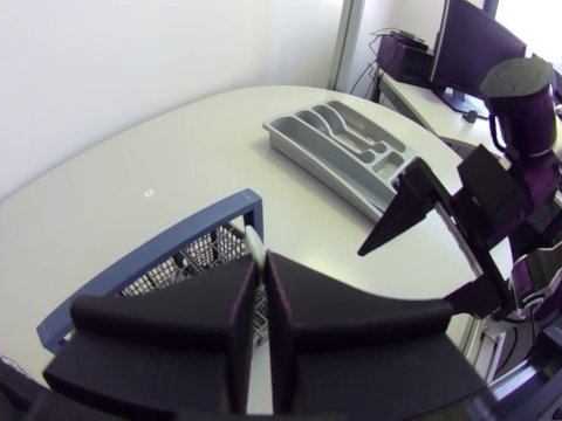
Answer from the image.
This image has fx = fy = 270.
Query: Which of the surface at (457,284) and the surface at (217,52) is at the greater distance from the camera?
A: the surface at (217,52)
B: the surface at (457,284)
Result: A
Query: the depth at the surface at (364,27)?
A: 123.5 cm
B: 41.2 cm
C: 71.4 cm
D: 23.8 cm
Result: A
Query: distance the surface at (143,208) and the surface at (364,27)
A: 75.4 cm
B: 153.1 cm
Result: B
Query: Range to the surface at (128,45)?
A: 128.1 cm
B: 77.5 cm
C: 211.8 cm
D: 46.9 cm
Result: D
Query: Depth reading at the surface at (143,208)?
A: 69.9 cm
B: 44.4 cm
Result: B
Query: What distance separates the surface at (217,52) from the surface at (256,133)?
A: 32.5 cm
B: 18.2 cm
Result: A
